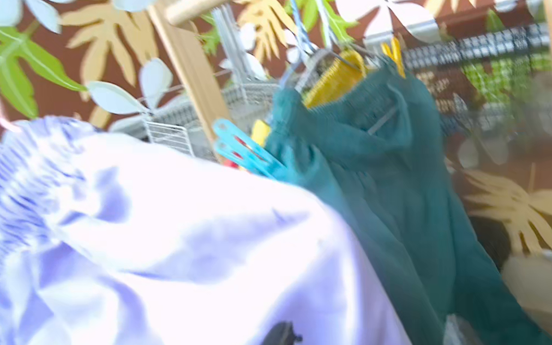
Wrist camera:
> what depth is the spot at (114, 339) at
Roughly is fine. Don't use digits.
one hundred eighty-nine millimetres
> what depth is the spot at (473, 195) at
Roughly is fine. Don't use digits.
six hundred eighty-three millimetres
> distance camera the spot at (522, 187)
Roughly is fine. Don't use digits.
five hundred ninety-eight millimetres
> quick q: the spot at (7, 197) under 100 millimetres from the cam?
nope
> Looking at this photo, would you say the spot at (55, 46) is nearer to the camera than the spot at (354, 247)?
nope
